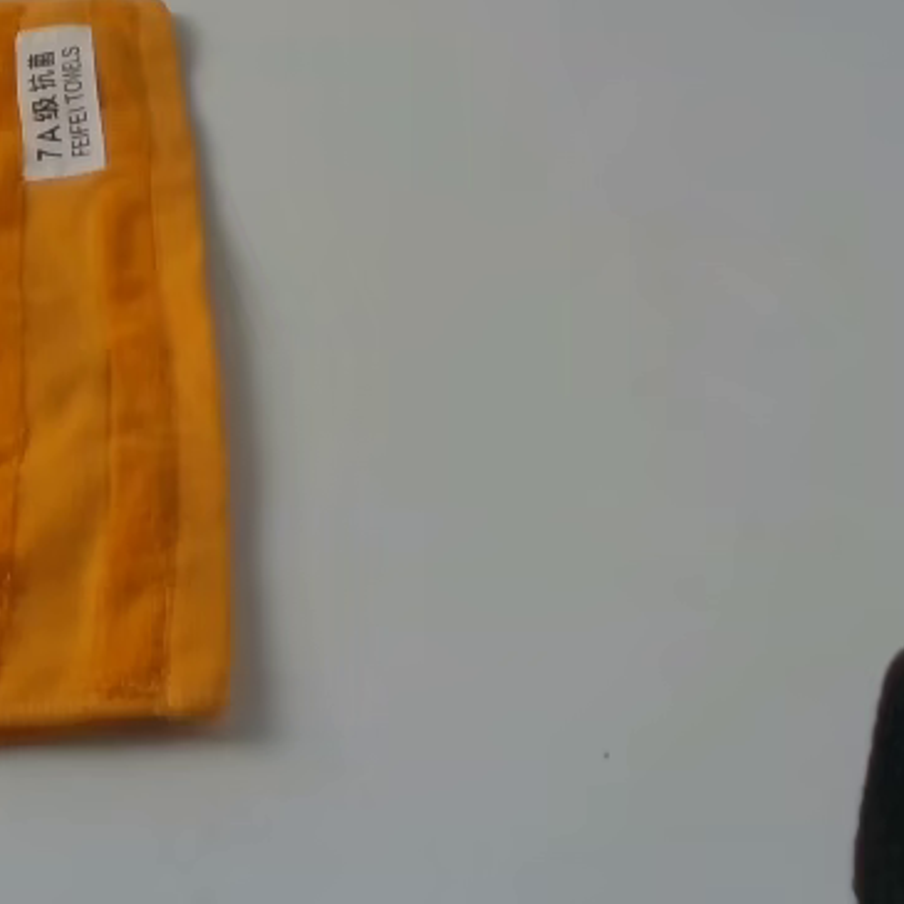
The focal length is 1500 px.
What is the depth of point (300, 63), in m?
0.544
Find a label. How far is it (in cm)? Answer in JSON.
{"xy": [58, 100], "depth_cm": 52.2}
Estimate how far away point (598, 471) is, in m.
0.435
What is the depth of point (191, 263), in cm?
47.6
